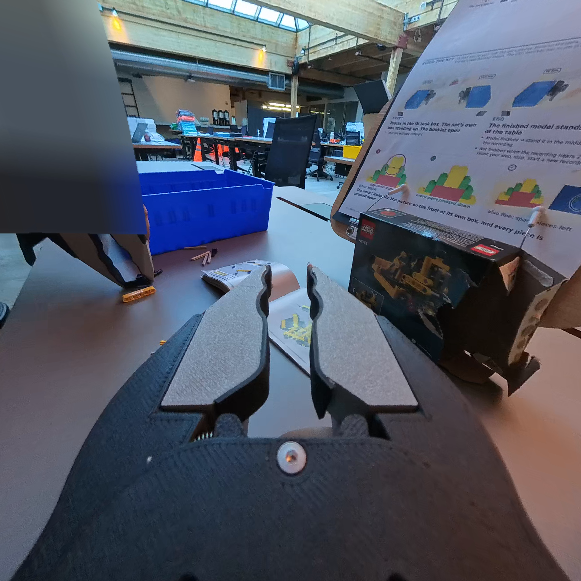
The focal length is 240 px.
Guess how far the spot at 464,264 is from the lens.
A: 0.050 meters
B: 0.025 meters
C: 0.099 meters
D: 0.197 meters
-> D
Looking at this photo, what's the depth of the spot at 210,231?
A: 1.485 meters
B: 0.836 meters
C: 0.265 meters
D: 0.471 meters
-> D
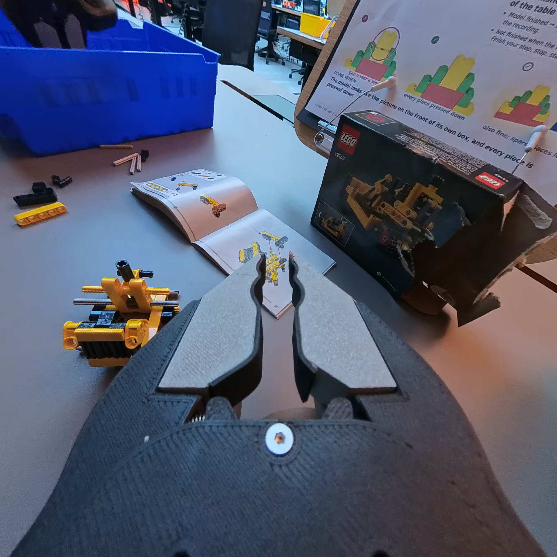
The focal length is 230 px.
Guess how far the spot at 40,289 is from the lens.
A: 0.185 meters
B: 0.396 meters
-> A
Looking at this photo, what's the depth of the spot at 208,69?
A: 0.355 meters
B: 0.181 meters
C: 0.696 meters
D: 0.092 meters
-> A
